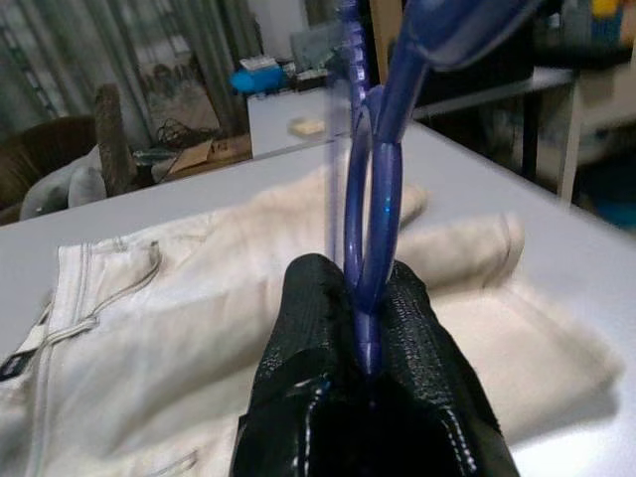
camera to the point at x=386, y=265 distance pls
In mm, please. The depth is 68 millimetres.
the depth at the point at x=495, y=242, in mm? 321 millimetres.
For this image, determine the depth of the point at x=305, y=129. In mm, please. The depth is 844 millimetres.
